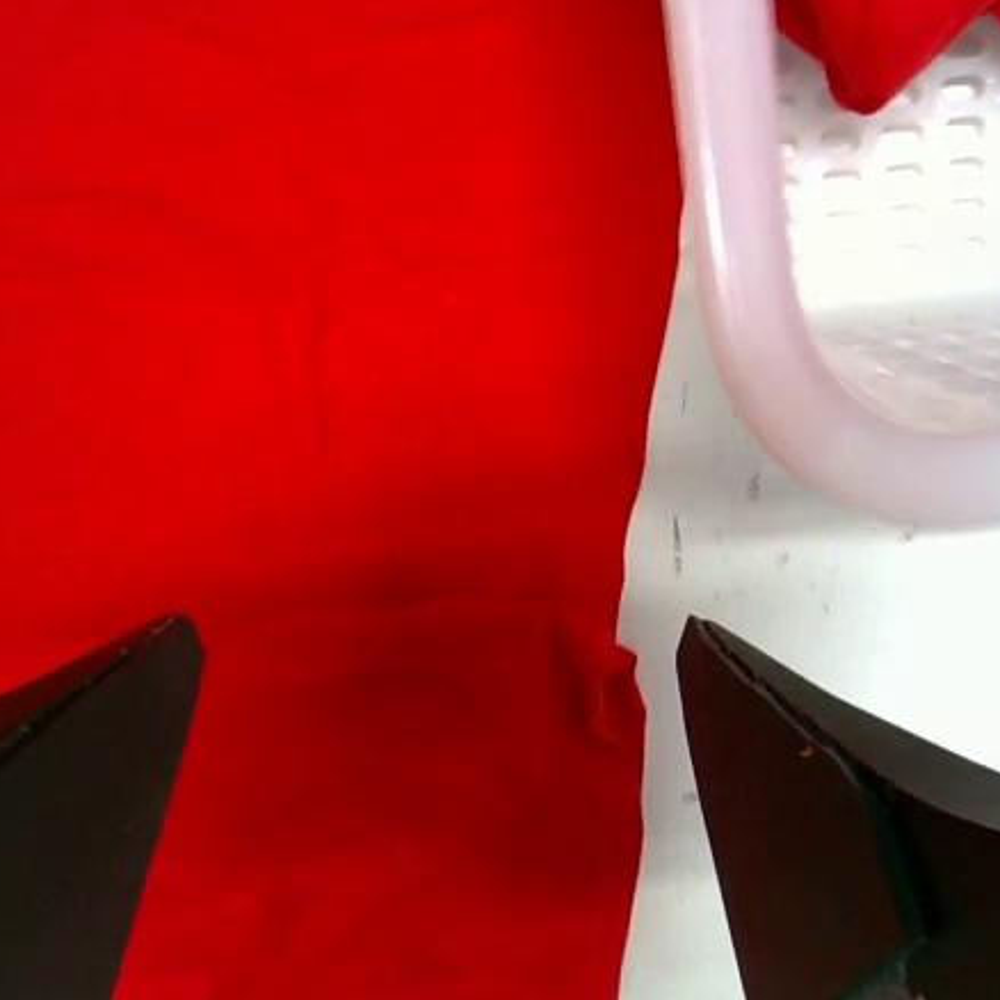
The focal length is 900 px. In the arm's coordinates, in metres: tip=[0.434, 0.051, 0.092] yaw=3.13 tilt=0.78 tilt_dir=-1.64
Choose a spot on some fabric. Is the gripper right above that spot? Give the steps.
Fabric: at (234, 304)
Going straight down, the gripper lands at: (433, 572)
Gap right in the image ≈ -0.048 m
Gap up in the image ≈ 0.064 m
Image right, in the arm's axes = (cos(yaw), sin(yaw)) = (cos(3.13), sin(3.13)) = (-1.000, 0.012)
Image up, in the arm's axes = (-sin(yaw), cos(yaw)) = (-0.012, -1.000)
Move = gap right · image right + gap up · image up = -0.048 · (-1.000, 0.012) + 0.064 · (-0.012, -1.000) = (0.047, -0.065) m
Target = tip + move = (0.434, 0.051) + (0.047, -0.065) = (0.481, -0.014) m
Distance to move = √(0.047² + (-0.065)²) = 0.080 m
Lined up (within 0.02 m)? 0.080 ≥ 0.02, so no
